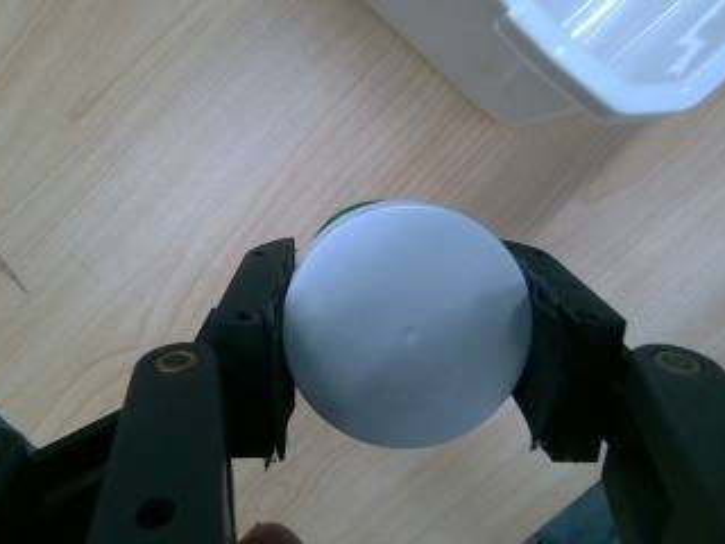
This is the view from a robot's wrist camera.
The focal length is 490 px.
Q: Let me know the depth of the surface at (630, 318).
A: Close to 27.0 cm.
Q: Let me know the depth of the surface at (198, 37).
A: Close to 24.5 cm.
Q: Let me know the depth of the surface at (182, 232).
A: Close to 26.1 cm.
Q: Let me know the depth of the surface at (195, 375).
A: Close to 6.8 cm.
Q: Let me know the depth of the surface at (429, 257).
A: Close to 8.7 cm.
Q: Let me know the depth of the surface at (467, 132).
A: Close to 25.4 cm.
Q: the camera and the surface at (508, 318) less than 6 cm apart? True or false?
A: false
